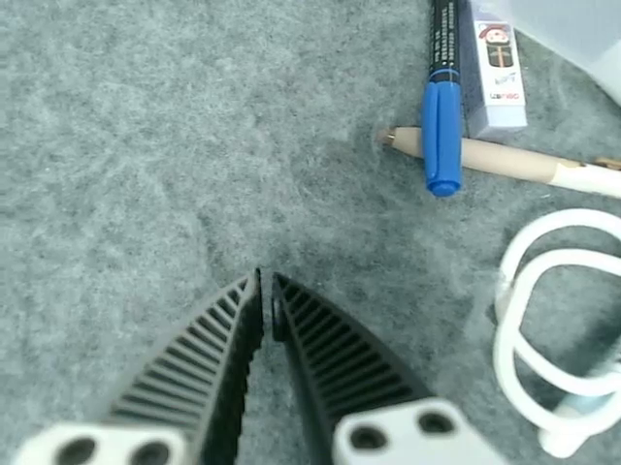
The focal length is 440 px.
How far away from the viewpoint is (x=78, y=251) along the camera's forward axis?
0.169 meters

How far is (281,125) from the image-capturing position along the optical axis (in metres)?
0.180

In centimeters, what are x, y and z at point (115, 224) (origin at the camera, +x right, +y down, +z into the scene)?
(-7.6, -0.5, 17.2)

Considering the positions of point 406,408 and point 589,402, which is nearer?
point 406,408

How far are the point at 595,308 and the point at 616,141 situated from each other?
0.220 ft

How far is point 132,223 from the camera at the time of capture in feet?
0.564

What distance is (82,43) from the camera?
191mm

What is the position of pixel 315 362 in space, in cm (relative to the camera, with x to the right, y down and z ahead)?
(0.1, 2.8, 9.7)

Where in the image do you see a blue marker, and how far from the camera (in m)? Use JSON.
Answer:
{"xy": [441, 116], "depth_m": 0.159}

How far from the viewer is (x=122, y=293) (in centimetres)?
16.4

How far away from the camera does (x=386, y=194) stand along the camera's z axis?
0.171 meters

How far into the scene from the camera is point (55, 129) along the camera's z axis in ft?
0.595

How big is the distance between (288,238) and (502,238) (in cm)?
8.0

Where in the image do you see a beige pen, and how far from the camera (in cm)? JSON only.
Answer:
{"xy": [505, 160], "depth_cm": 16.2}

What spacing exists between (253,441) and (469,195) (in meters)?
0.120

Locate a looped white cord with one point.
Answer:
(508, 330)

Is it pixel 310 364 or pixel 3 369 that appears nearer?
pixel 310 364

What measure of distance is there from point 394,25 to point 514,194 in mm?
87

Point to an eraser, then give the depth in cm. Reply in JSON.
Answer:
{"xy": [495, 68], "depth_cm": 16.8}

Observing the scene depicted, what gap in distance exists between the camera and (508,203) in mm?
168
